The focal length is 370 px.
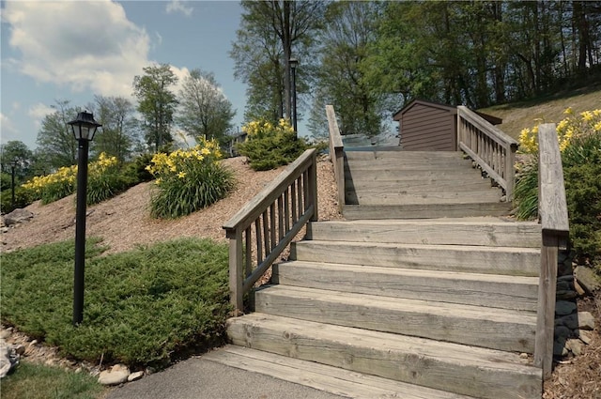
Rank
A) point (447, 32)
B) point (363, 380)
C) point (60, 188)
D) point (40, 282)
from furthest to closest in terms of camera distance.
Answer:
1. point (447, 32)
2. point (60, 188)
3. point (40, 282)
4. point (363, 380)

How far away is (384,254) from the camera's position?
3367 millimetres

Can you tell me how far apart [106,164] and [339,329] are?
376 inches

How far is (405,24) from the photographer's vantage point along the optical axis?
24.9 meters

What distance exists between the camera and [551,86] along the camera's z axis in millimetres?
20797

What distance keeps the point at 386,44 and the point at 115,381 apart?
26365 millimetres

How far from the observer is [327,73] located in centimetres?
2827

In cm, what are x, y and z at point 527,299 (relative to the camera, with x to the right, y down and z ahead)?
(154, 68, 252)

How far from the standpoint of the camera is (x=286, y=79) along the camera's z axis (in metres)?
21.2

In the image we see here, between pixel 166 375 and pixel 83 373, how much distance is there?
0.62 m

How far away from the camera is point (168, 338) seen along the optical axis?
2.84 meters

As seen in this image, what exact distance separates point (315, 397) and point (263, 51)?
1001 inches

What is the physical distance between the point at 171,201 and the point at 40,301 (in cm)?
298

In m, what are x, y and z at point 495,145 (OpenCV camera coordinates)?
(2.76, -0.76, 5.26)

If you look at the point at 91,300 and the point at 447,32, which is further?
the point at 447,32

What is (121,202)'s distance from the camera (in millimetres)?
8406

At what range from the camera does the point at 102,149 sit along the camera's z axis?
3616 cm

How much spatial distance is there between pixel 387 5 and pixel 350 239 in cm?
2815

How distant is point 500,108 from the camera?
66.2ft

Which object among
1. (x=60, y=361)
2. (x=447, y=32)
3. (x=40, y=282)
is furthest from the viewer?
(x=447, y=32)

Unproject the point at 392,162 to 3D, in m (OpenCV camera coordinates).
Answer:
(1.47, -0.58, 5.89)

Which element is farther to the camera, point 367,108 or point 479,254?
point 367,108

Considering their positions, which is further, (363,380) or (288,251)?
(288,251)
